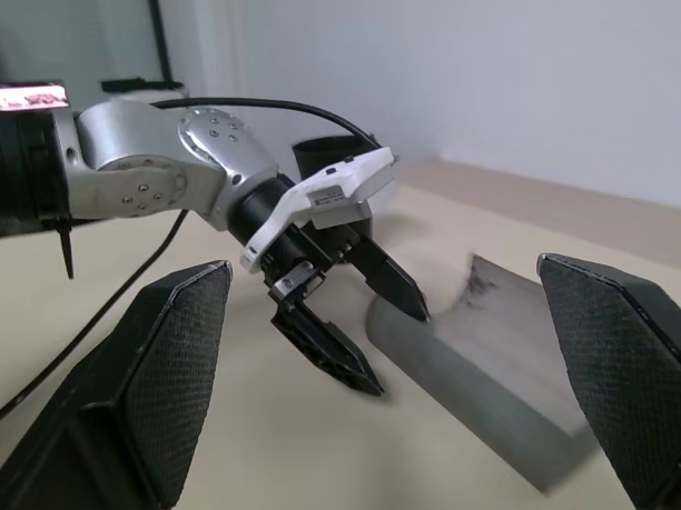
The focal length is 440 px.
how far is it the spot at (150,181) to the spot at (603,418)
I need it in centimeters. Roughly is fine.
It comes to 24 centimeters.

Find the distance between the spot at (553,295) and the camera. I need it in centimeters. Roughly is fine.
9 centimeters, roughly.

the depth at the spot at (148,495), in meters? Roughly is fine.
0.06 meters, roughly.

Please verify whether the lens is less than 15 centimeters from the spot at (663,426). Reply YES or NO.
YES

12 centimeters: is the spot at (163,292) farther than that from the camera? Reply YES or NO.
NO

